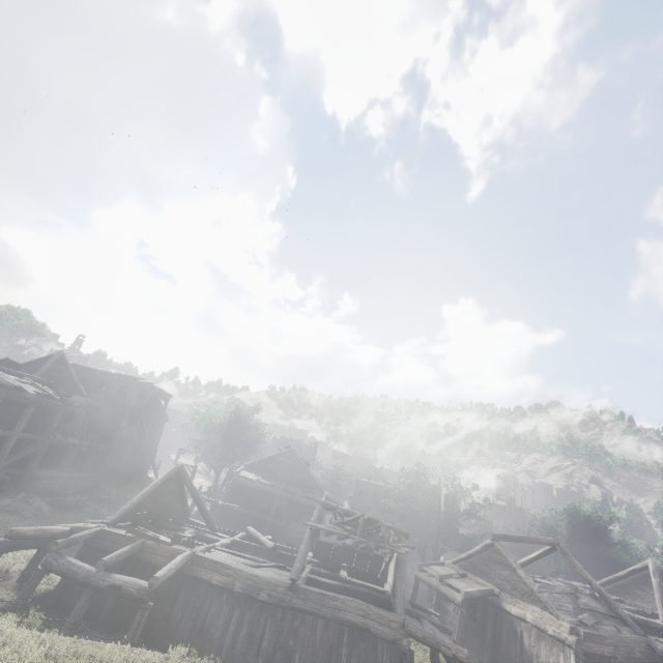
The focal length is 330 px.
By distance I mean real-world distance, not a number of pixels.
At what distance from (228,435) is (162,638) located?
31872 mm

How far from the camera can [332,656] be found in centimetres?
1255

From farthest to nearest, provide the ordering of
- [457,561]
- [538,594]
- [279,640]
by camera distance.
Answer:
[457,561] > [538,594] > [279,640]

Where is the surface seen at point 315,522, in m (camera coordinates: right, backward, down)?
(-0.86, -17.70, 10.21)

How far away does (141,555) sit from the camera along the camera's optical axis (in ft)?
47.2

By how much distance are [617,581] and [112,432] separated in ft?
146

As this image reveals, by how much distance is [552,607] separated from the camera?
16.5 metres

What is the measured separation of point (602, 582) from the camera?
85.4 feet

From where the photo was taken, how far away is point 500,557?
19.7m

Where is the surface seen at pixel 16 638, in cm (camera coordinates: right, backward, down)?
(-594, -625, 579)

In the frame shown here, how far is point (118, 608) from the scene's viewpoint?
44.5ft

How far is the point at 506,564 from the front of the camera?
1934 centimetres

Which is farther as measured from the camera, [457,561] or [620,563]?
[620,563]

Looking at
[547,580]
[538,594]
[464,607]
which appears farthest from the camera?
[547,580]

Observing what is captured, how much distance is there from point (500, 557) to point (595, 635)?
4.81m

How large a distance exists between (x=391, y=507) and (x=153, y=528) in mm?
28453

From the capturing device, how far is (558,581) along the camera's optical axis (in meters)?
25.7

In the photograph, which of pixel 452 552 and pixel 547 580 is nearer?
pixel 547 580

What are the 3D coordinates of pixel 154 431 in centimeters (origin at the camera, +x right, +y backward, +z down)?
(-2234, -4194, 1265)

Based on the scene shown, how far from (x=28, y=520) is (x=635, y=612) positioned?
3868cm

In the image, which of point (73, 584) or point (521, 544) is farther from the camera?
point (521, 544)

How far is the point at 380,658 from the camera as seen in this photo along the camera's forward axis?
490 inches

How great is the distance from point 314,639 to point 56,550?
10539 mm
